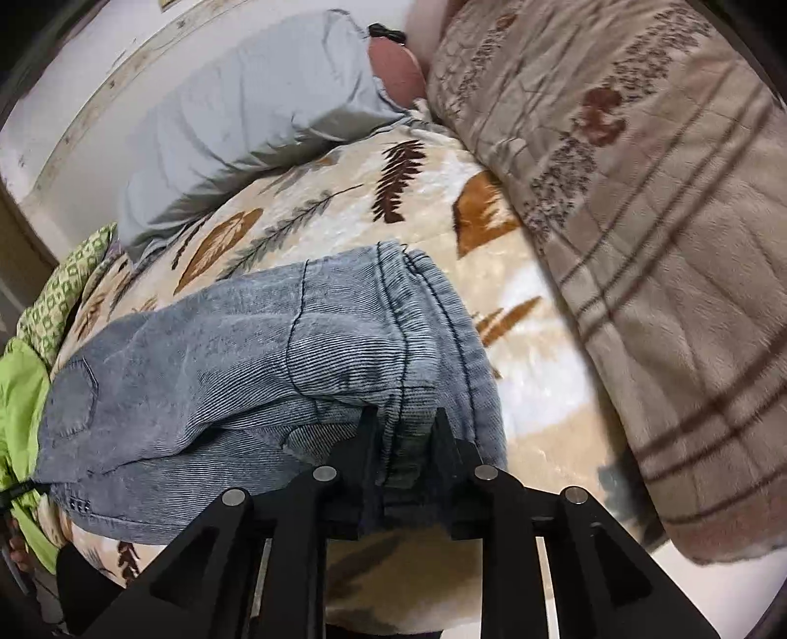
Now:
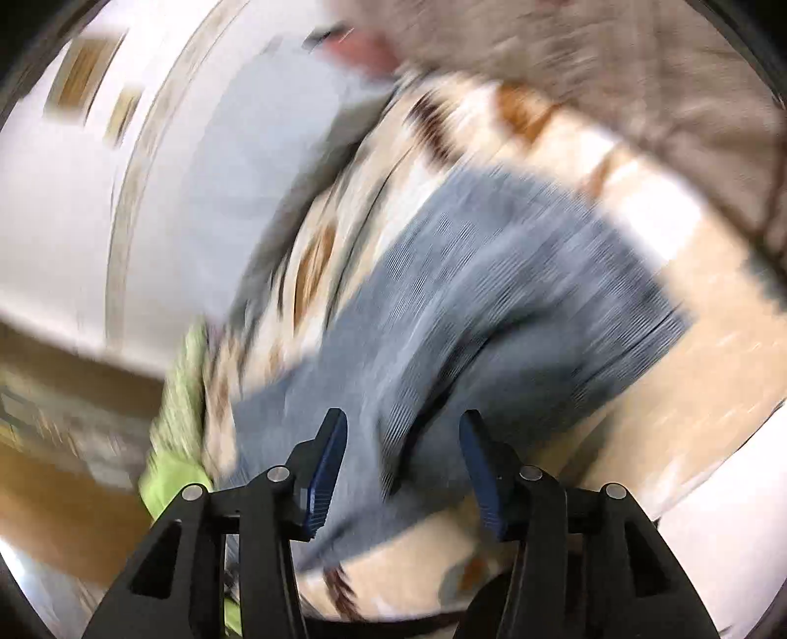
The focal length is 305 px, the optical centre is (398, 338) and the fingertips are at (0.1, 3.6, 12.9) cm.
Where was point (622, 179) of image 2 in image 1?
[536, 331]
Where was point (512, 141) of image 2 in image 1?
[456, 233]
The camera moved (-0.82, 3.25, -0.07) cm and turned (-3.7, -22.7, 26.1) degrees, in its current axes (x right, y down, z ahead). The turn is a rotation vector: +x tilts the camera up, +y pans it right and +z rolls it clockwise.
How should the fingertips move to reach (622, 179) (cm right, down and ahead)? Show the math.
Match in image 1: (536, 331)
Lens distortion: too large to triangulate
Depth by eye ≈ 12.4 cm
Right of the camera ≈ 13.2 cm
Down from the camera ≈ -9.4 cm
From the fingertips = (right, down, depth) − fingertips = (13.2, -9.4, 12.4) − (0.1, 3.6, 12.9) = (13.1, -13.0, -0.5) cm
Would closing now pinch that exact spot? no
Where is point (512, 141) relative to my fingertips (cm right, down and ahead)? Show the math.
Match in image 1: (456, 233)
Lens distortion: too large to triangulate
Depth by eye ≈ 20.3 cm
Right of the camera ≈ 9.5 cm
Down from the camera ≈ -16.5 cm
From the fingertips = (right, down, depth) − fingertips = (9.5, -16.5, 20.3) − (0.1, 3.6, 12.9) = (9.4, -20.1, 7.4) cm
Would closing now pinch that exact spot? no
